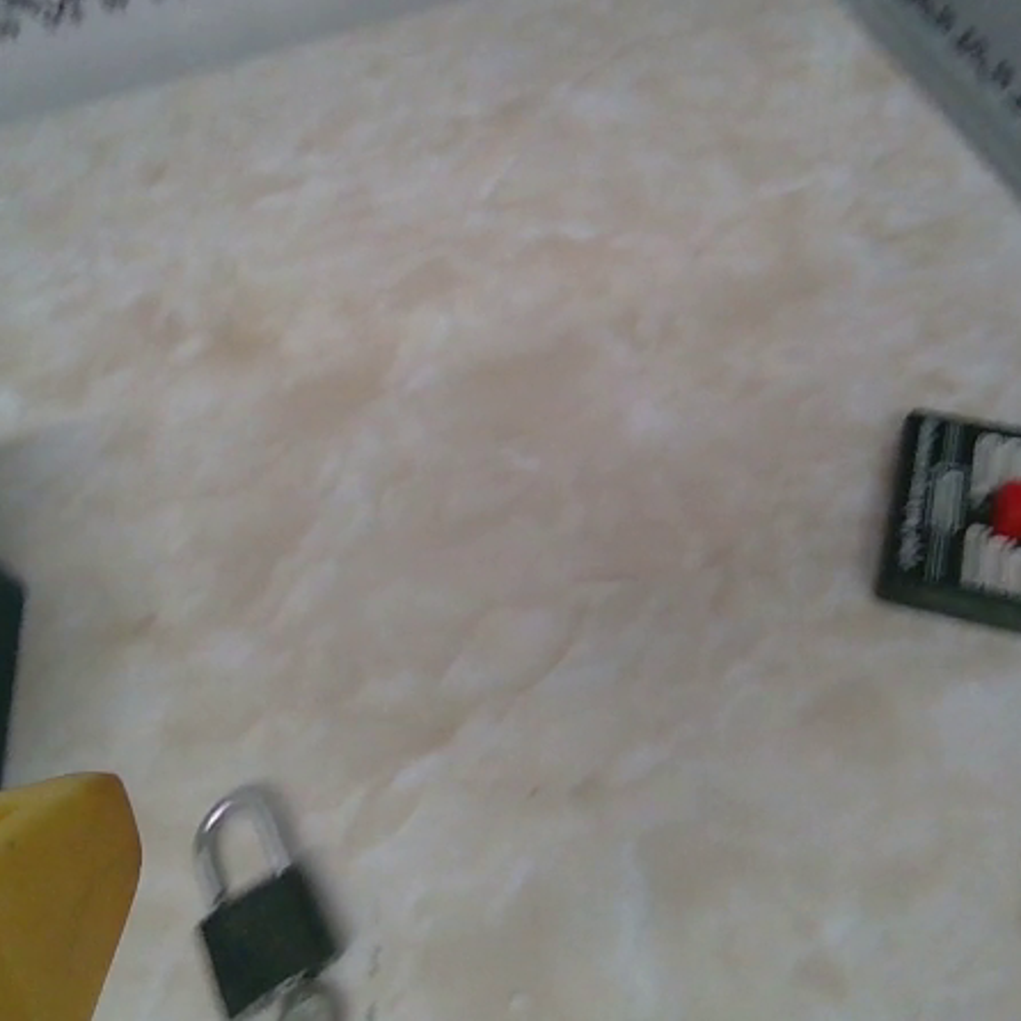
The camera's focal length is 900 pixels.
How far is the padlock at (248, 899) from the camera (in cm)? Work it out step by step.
True size ≈ 2.8 cm
Opposite edges: (210, 914), (308, 877)
Apparent size = √((308 - 210)² + (914 - 877)²) = 105 px
Depth = focal length × true size / apparent size = 900 × 2.8 / 105 = 24.0 cm
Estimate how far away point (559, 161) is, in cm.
42.9
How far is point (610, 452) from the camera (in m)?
0.33
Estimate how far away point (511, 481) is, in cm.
33.1
